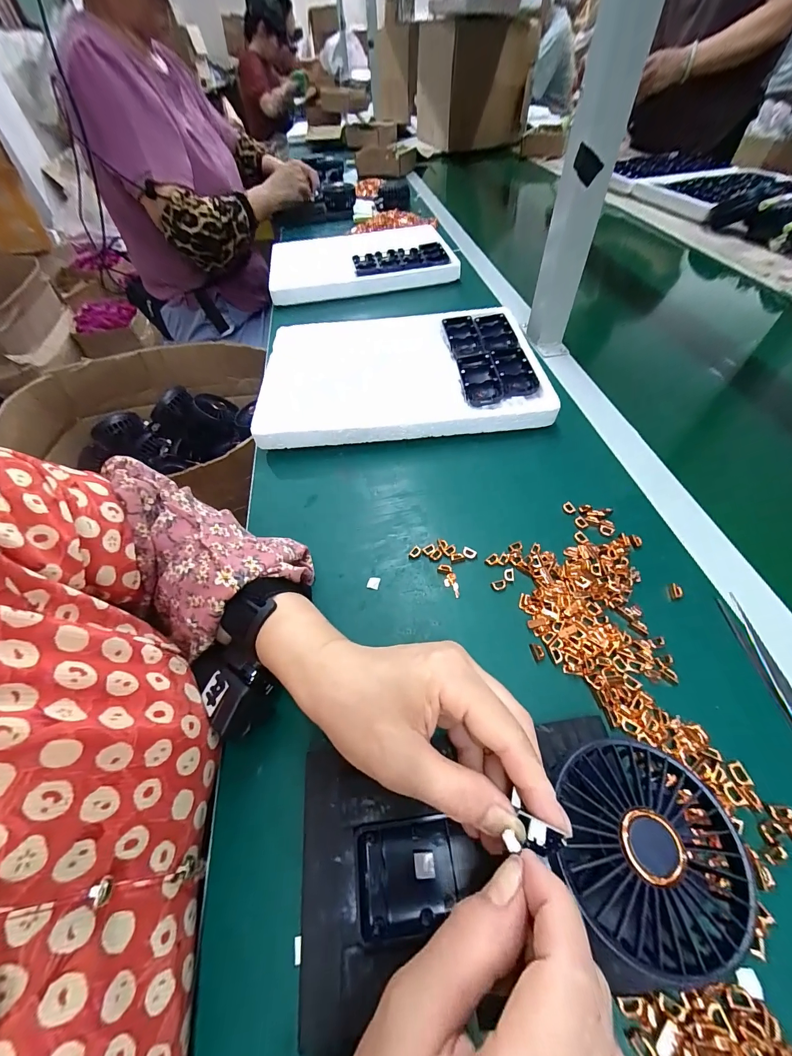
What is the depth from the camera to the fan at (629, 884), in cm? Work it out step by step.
Edge pixels: (582, 746), (723, 981)
True span parallel to the image plane ≈ 14.1 cm
Span in pixels = sqrt((723 - 582)^2 + (981 - 746)^2) = 274 px
Focal length ≈ 360 px
Distance = focal length * true span / span in pixels = 360 * 14.1 / 274 = 18.5 cm
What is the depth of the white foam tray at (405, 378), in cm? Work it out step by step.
Edge pixels: (251, 423), (558, 396)
True span parallel to the image plane ≈ 40.3 cm
Span in pixels = sqrt((558 - 251)^2 + (423 - 396)^2) = 308 px
Distance = focal length * true span / span in pixels = 360 * 40.3 / 308 = 47.1 cm
